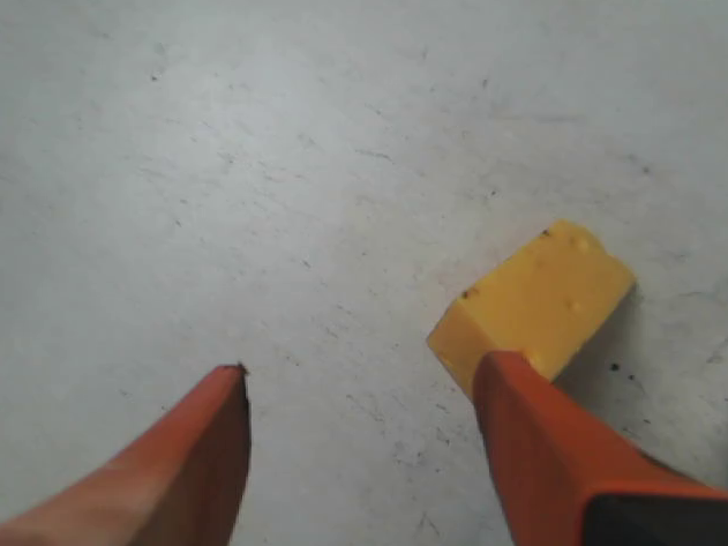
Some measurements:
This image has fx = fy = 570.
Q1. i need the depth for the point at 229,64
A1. 239 millimetres

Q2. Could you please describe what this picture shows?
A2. A yellow-orange block rests on a scuffed, pale grey surface, with two orange gripper fingers reaching in from the bottom edge.

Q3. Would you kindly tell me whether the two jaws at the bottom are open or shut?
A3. The jaws are open.

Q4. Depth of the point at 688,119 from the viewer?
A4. 199 millimetres

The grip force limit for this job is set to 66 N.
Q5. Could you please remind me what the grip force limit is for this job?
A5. 66 N.

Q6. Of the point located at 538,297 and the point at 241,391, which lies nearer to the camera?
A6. the point at 241,391

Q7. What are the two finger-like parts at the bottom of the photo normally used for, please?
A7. Grasping and holding objects.

